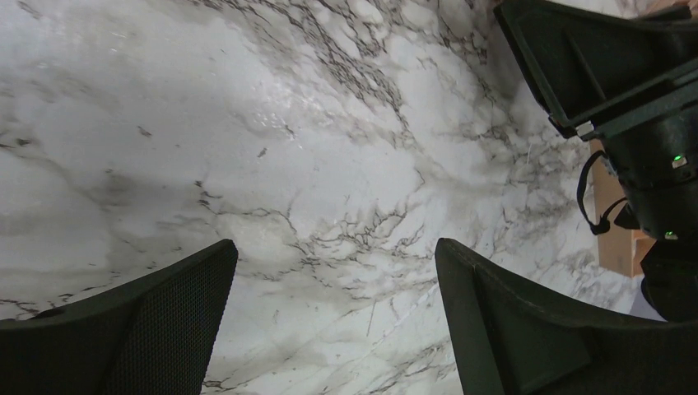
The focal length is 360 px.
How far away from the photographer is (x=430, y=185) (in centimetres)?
27.2

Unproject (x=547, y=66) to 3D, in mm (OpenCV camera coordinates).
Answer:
(117, -81, 211)

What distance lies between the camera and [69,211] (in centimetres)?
14.9

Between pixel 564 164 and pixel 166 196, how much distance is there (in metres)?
0.387

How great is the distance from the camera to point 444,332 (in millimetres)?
341

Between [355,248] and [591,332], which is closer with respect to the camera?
[591,332]

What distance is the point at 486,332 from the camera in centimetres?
9.7

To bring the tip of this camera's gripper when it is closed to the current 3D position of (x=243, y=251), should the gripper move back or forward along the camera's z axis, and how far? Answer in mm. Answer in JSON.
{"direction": "forward", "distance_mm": 51}

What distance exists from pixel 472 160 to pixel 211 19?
215 millimetres

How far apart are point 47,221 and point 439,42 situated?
0.780 feet

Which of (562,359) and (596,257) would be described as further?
(596,257)

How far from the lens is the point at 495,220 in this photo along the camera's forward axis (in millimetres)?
337

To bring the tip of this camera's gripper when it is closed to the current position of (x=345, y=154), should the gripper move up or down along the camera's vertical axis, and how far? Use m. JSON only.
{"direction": "up", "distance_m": 0.048}

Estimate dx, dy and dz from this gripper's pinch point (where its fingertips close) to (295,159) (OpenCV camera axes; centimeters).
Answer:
(-2.5, -4.3, 5.3)

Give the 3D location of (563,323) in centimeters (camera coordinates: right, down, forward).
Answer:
(3.8, 2.2, 6.3)

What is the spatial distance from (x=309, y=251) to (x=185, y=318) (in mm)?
124

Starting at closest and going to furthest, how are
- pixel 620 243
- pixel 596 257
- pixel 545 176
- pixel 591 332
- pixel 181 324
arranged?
1. pixel 591 332
2. pixel 181 324
3. pixel 545 176
4. pixel 620 243
5. pixel 596 257

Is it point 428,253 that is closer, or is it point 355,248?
point 355,248

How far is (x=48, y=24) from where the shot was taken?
130mm

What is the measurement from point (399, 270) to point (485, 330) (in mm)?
182

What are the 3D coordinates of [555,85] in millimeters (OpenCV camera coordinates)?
(123, -71, 214)

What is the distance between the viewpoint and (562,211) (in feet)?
1.363

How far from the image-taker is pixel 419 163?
25.9 centimetres

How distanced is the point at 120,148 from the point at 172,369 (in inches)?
4.08

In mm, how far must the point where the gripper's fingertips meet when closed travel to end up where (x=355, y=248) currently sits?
99

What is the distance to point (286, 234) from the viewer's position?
21.2 centimetres

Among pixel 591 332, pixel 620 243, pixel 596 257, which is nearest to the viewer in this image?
pixel 591 332
